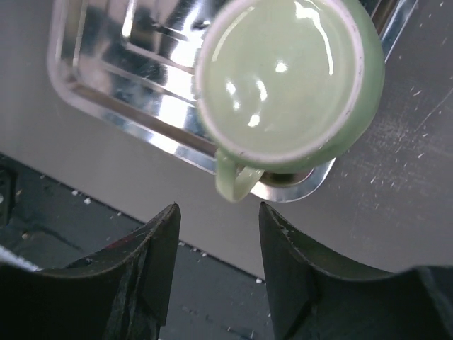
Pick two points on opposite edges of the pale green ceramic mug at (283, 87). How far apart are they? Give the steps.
True span ≈ 7.8 cm
Opposite edges: (198, 109), (384, 63)
Span in the image = √((384 − 198)² + (109 − 63)²) = 192 px
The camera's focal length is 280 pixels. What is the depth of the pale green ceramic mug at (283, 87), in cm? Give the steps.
Distance = focal length × true span ÷ span in the image = 280 × 7.8 ÷ 192 = 11.4 cm
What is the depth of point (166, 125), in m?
0.234
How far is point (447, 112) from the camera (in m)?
0.174
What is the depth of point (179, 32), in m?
0.215
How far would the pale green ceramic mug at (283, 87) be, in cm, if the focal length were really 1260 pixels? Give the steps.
Distance = focal length × true span ÷ span in the image = 1260 × 7.8 ÷ 192 = 51.2 cm
